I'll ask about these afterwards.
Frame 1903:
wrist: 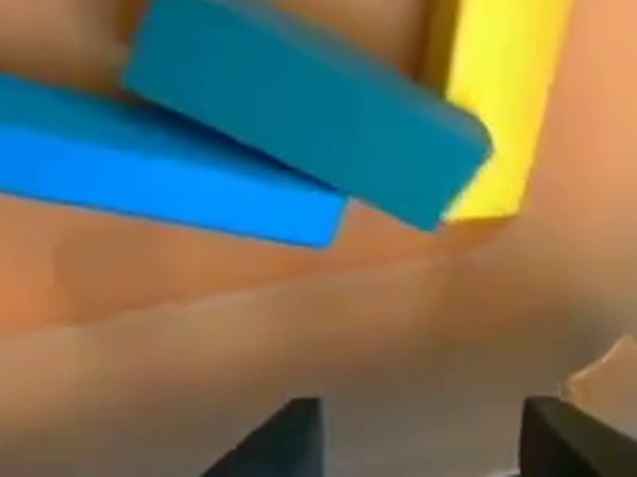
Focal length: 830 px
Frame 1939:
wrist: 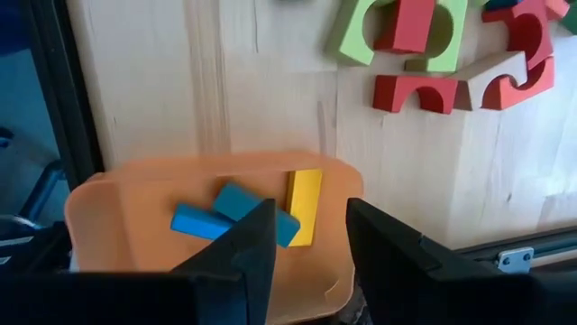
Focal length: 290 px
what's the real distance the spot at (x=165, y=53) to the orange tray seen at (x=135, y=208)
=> roughly 12.4 cm
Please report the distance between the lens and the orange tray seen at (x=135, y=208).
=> roughly 23.8 cm
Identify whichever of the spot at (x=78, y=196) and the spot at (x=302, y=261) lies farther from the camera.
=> the spot at (x=302, y=261)
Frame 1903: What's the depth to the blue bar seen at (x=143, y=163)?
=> roughly 15.7 cm
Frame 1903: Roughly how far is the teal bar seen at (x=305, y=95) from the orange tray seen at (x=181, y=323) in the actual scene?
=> roughly 8.2 cm
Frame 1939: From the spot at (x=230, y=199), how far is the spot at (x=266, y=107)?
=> roughly 8.0 cm
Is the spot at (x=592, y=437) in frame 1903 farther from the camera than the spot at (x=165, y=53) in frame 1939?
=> no
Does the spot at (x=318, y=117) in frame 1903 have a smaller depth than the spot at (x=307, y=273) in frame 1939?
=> yes
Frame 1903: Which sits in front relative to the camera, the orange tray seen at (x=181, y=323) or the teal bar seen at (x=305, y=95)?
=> the teal bar
